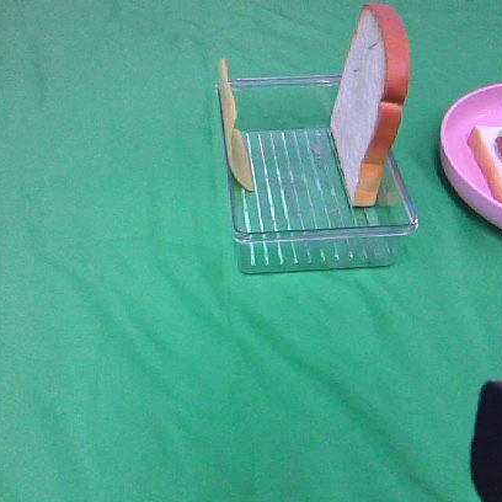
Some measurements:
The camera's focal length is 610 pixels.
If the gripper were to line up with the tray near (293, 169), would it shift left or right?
From what I can see, right.
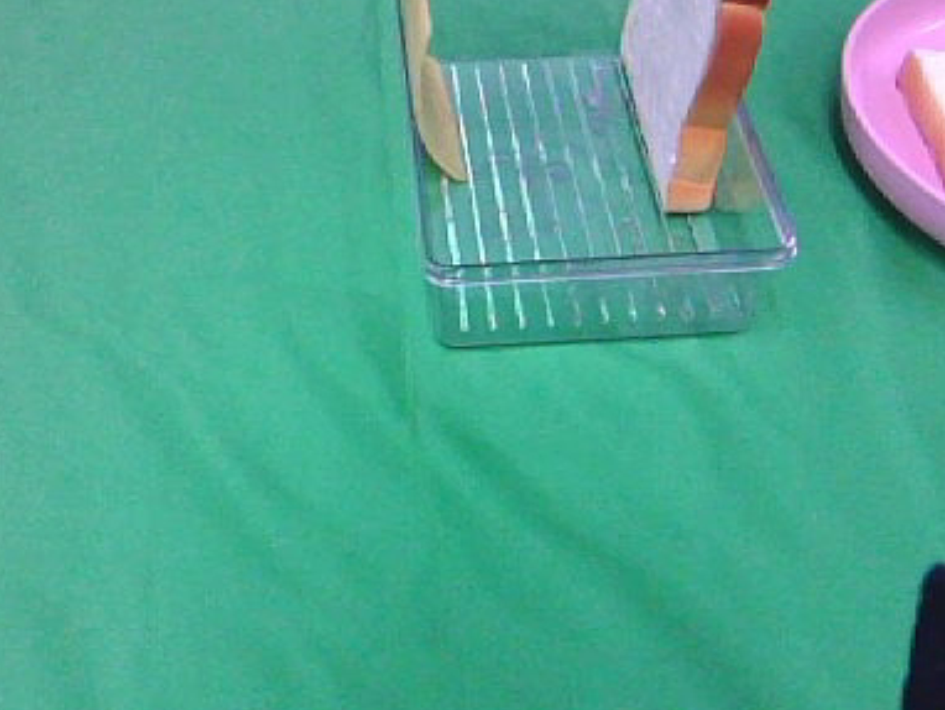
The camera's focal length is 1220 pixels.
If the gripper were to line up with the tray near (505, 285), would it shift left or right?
From what I can see, right.
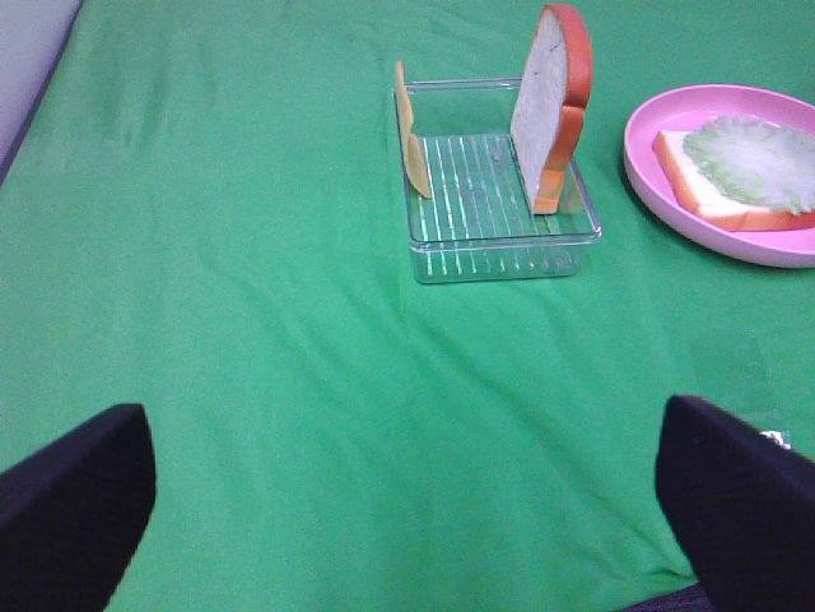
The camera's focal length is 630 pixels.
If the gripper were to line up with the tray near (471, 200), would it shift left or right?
From what I can see, right.
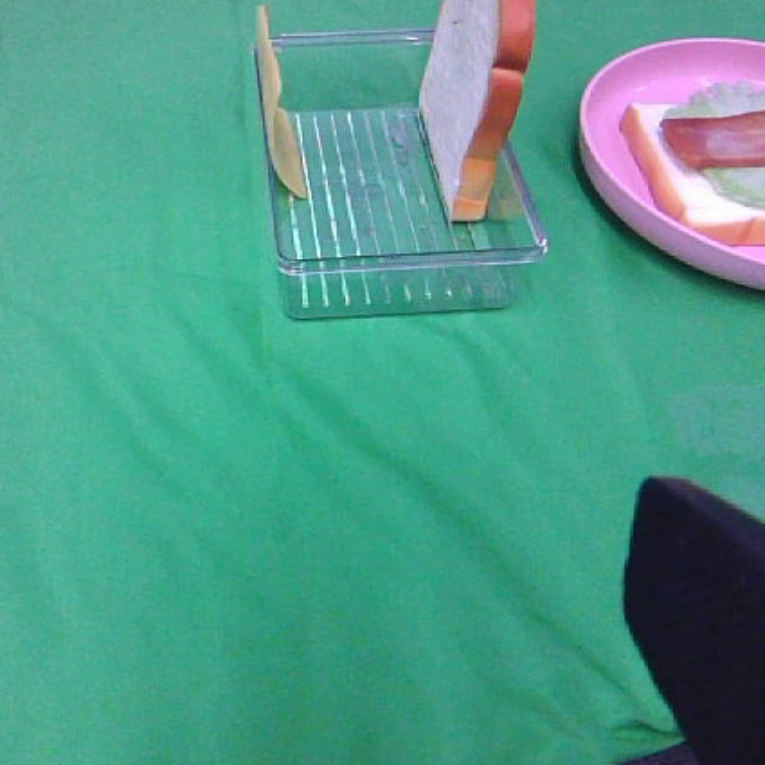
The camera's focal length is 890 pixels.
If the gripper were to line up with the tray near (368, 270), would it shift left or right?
From what I can see, right.
